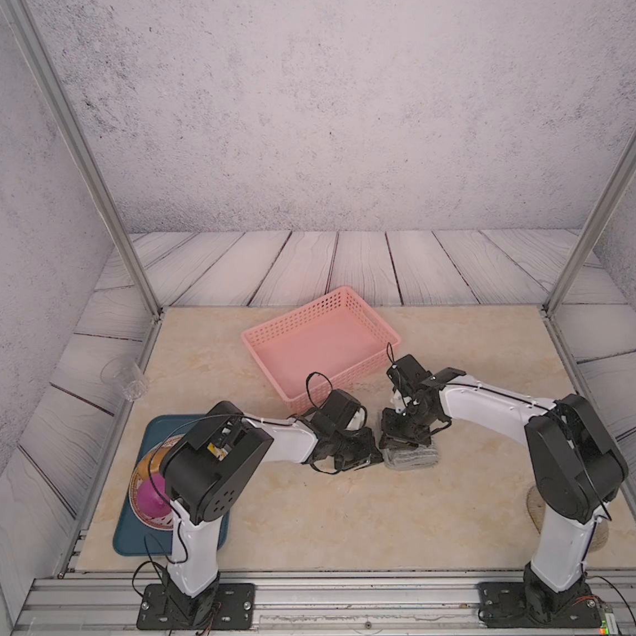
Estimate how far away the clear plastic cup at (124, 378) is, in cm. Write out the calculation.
Real span ≈ 11.9 cm
Edge pixels: (107, 361), (142, 396)
Span in pixels = √((142 − 107)² + (396 − 361)²) = 49 px
Focal length ≈ 420 px
Distance = focal length × real span ÷ span in pixels = 420 × 11.9 ÷ 49 = 102.0 cm
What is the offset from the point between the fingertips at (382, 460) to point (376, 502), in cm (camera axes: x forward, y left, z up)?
-5.2, 1.9, -7.2
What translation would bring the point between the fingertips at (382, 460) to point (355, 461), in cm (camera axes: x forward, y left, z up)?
-7.6, 6.4, 2.0
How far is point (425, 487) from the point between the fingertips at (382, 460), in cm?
10.5
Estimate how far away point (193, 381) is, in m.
1.080
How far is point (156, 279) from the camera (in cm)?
119.4
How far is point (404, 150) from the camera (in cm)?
92.4
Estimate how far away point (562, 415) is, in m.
0.542
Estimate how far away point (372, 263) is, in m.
1.156
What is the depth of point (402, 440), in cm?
82.9
